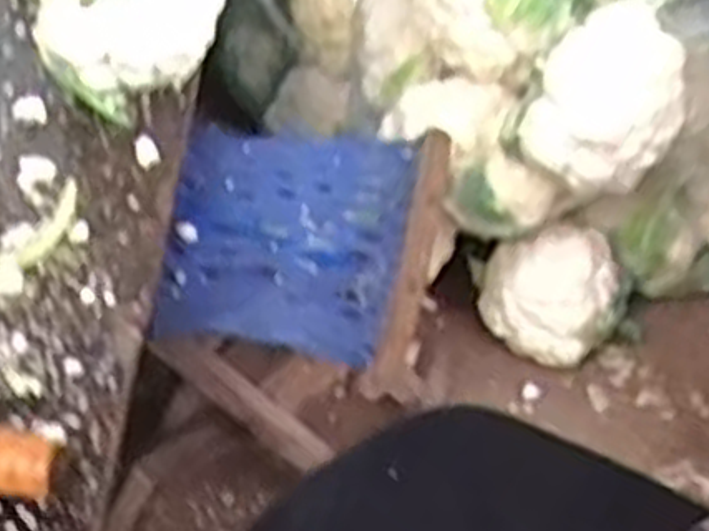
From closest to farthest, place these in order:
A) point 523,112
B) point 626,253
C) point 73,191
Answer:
point 73,191 → point 523,112 → point 626,253

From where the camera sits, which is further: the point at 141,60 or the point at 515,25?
the point at 515,25

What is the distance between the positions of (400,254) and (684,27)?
1.232 ft

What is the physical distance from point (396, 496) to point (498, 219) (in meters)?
0.77

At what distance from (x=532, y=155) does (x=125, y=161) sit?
398 millimetres

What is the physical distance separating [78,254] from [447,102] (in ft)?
1.76

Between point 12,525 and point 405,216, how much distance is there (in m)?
0.52

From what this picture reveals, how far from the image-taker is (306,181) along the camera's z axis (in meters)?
1.11

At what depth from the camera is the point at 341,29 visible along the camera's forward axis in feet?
5.21

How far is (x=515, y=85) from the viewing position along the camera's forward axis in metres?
1.23

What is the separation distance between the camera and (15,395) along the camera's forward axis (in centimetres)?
69.3

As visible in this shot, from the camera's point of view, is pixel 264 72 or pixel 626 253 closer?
pixel 626 253

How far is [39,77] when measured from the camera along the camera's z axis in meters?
1.04

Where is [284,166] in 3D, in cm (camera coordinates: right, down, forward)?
(-6.5, -9.1, 112.9)

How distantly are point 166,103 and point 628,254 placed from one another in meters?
0.59

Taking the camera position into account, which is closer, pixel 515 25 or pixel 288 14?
pixel 515 25

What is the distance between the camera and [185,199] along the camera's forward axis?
105.3cm

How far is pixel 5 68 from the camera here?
106.3 cm

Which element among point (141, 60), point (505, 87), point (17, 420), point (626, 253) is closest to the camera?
point (17, 420)

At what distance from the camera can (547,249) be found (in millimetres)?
1295

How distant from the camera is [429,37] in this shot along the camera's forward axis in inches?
49.32

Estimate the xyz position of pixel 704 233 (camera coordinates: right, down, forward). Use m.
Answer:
(0.381, -0.034, 1.355)

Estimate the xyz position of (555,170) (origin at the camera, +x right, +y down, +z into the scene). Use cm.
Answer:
(18.5, -8.8, 114.7)
